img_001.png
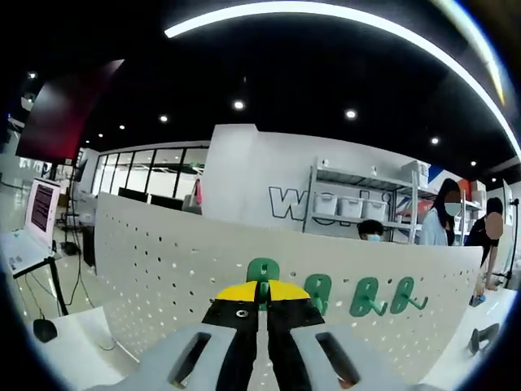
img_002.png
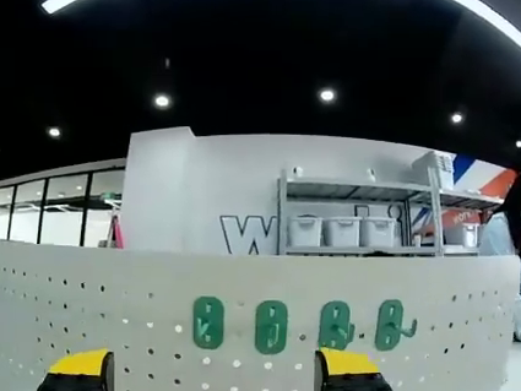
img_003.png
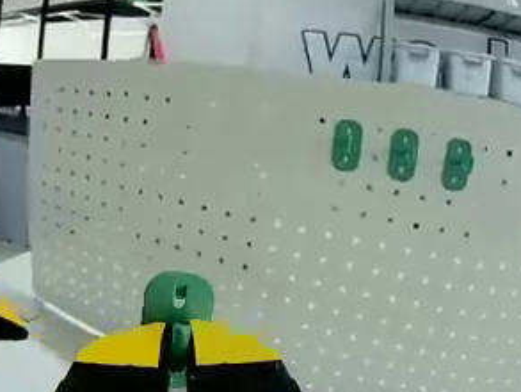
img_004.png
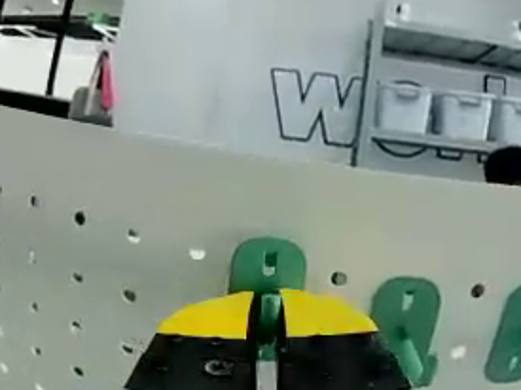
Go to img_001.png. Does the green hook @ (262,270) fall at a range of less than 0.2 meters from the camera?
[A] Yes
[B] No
[A]
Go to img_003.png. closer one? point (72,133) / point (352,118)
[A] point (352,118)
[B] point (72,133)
[A]
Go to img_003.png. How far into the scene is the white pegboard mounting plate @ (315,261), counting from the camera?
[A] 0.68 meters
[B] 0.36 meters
[B]
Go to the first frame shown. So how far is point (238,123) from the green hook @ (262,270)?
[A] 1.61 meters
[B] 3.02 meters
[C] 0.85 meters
[B]
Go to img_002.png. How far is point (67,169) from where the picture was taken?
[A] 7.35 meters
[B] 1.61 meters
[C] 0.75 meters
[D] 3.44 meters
[D]
